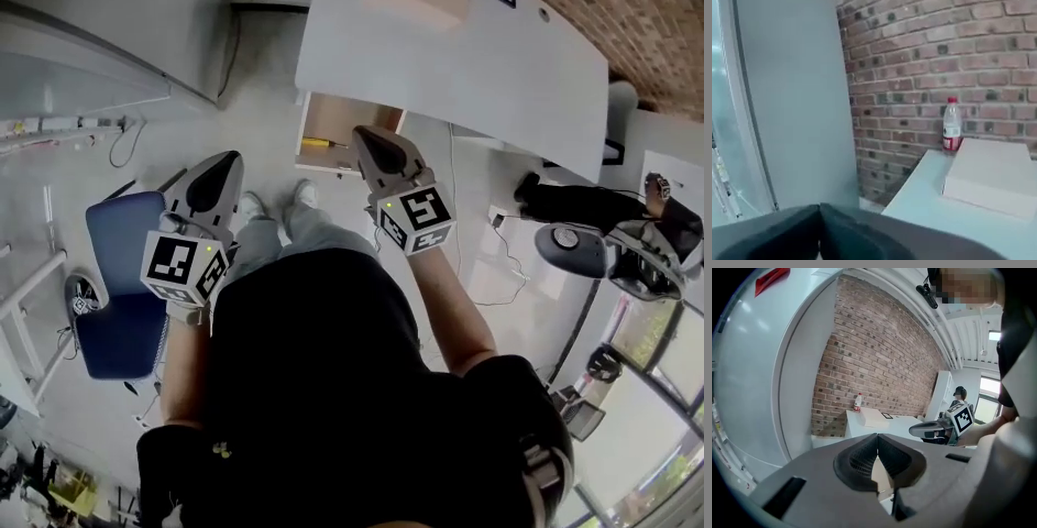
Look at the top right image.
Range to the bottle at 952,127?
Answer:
Close to 64.2 cm.
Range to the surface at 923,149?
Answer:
Close to 79.6 cm.
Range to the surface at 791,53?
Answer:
Close to 50.3 cm.
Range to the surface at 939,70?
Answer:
Close to 66.8 cm.
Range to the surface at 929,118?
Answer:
Close to 74.5 cm.
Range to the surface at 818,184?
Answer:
Close to 66.7 cm.
